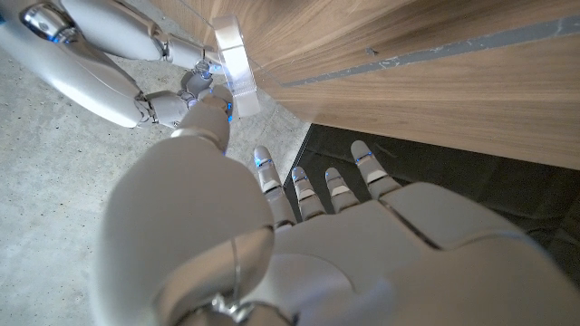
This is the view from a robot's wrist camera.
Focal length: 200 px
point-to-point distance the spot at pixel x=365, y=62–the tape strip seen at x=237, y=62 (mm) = 248
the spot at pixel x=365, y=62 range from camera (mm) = 344
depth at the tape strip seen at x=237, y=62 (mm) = 193
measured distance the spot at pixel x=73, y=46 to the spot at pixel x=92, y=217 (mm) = 836
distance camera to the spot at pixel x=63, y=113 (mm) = 645
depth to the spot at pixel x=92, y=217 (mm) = 745
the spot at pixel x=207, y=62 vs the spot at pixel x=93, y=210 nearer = spot at pixel x=207, y=62
